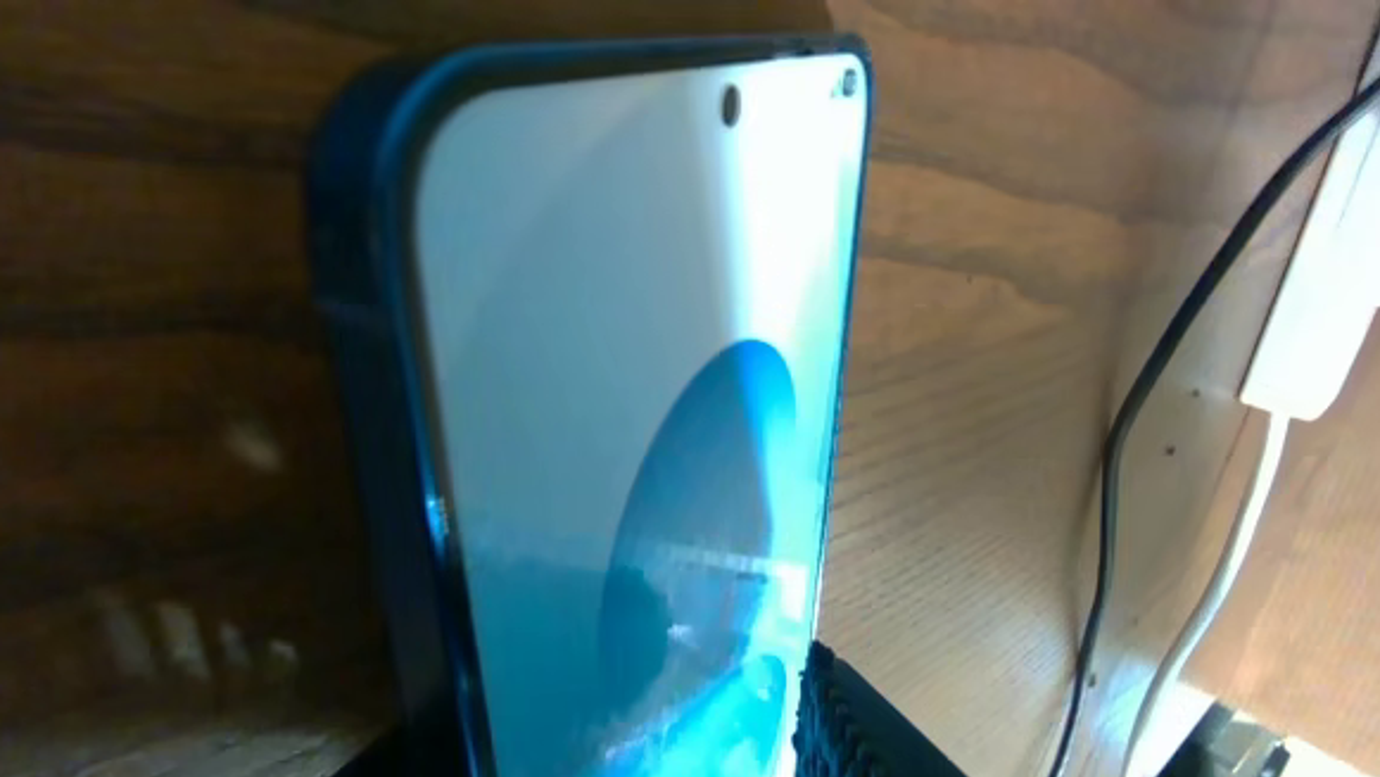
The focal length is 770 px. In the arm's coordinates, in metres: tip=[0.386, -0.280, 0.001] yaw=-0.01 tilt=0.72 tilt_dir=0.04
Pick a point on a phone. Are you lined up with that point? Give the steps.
Phone: pixel (583, 200)
Going straight down, the gripper lands at: (642, 699)
Offset right in the image ≈ -0.008 m
Offset up in the image ≈ 0.061 m
Image right, in the arm's axes = (cos(yaw), sin(yaw)) = (cos(-0.01), sin(-0.01)) = (1.000, -0.010)
Image up, in the arm's axes = (-sin(yaw), cos(yaw)) = (0.010, 1.000)
Move = offset right × image right + offset up × image up = -0.008 × (1.000, -0.010) + 0.061 × (0.010, 1.000) = (-0.007, 0.061) m
New position = tip + move = (0.386, -0.280) + (-0.007, 0.061) = (0.379, -0.219) m
Length of the move = √((-0.007)² + 0.061²) = 0.061 m
Lined up (within 0.02 m)? 0.061 ≥ 0.02, so no
